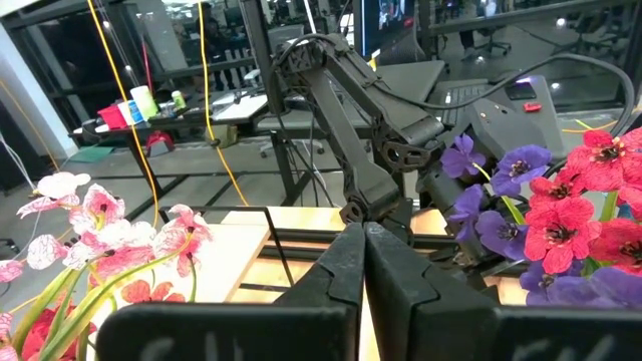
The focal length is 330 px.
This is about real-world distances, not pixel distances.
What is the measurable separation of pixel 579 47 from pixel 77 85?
5299 mm

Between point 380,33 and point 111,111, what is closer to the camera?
point 380,33

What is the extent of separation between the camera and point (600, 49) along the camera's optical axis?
9.856ft

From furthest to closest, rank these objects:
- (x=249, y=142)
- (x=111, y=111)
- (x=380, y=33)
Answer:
1. (x=249, y=142)
2. (x=111, y=111)
3. (x=380, y=33)

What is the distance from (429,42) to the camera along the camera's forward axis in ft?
11.232

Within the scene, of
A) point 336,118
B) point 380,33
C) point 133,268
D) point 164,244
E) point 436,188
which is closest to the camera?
point 133,268

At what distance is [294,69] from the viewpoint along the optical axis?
499mm

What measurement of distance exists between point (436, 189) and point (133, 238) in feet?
1.009

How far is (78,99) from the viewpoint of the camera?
3766 mm

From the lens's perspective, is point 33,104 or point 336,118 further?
point 33,104

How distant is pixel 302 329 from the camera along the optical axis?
3.5 cm

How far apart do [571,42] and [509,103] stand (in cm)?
306.5

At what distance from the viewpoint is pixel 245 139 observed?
377.2cm

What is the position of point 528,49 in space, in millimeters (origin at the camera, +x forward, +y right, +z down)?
(3213, 2043, -1341)

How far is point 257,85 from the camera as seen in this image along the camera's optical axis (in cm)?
230.2

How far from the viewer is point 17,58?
11.701ft

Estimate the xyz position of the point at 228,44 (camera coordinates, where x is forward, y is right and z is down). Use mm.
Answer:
(3385, -1002, -1457)

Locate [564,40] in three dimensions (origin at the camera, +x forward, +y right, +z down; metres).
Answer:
(3.075, 2.303, -1.371)

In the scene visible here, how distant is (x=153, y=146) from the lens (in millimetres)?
3863

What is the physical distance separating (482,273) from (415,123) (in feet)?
0.611

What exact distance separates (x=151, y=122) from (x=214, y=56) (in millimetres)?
1687

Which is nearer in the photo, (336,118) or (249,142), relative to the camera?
(336,118)

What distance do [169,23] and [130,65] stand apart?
63.7cm
